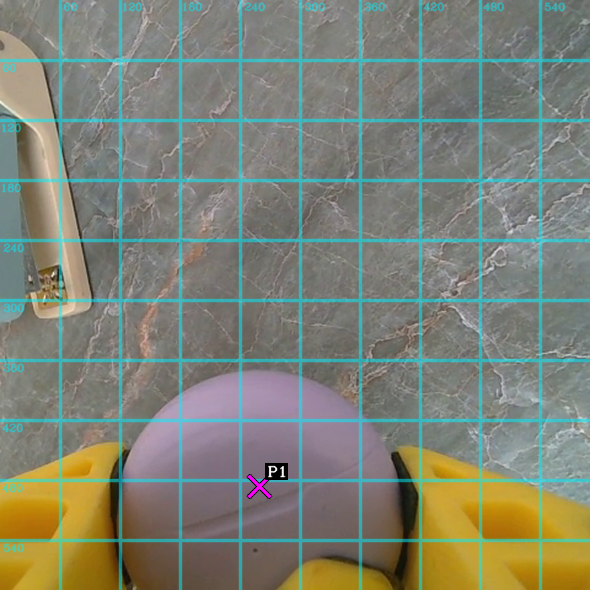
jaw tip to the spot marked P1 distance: 0.02m
